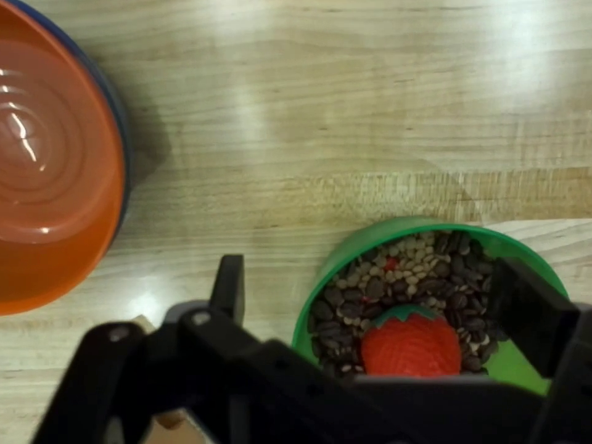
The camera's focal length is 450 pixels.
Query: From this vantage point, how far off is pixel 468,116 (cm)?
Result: 20.9
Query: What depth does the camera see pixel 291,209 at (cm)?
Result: 22.0
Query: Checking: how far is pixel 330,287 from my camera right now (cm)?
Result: 21.3
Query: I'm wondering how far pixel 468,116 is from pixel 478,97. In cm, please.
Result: 0.9
